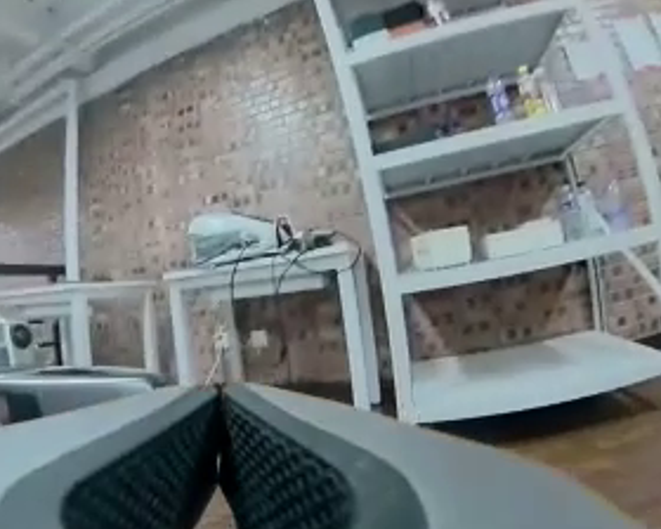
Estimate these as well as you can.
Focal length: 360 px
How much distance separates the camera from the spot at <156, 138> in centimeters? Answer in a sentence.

Along the camera's viewing axis, the spot at <156, 138> is 208 cm out.

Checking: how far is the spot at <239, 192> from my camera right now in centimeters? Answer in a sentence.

The camera depth at the spot at <239, 192> is 193 cm.

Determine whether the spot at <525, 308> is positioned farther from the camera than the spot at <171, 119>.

nope

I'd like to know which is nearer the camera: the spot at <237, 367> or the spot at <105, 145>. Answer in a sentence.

Comparing the spot at <237, 367> and the spot at <105, 145>, the smaller distance from the camera belongs to the spot at <237, 367>.

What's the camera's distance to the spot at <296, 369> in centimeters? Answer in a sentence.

Looking through the camera, the spot at <296, 369> is about 184 cm away.

